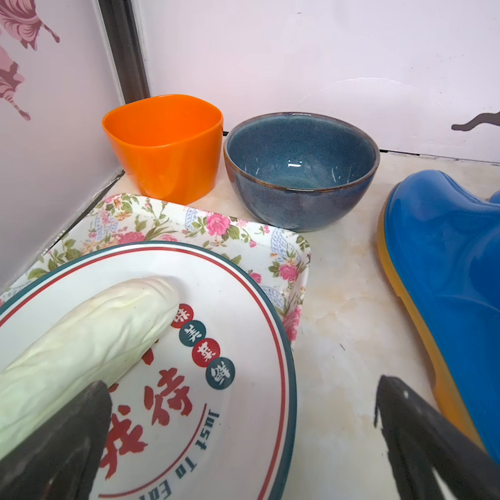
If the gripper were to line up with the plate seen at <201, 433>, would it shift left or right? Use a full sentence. To reach the plate seen at <201, 433>, the hand has to go left.
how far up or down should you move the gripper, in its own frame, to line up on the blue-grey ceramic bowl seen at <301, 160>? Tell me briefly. Shift 22 millimeters up.
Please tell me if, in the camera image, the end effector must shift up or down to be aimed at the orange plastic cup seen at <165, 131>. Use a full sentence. From the wrist cam's viewpoint, getting the tool on the orange plastic cup seen at <165, 131> means going up.
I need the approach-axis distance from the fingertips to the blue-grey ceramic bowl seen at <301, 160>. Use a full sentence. The axial distance from the jaws to the blue-grey ceramic bowl seen at <301, 160> is 246 millimeters.
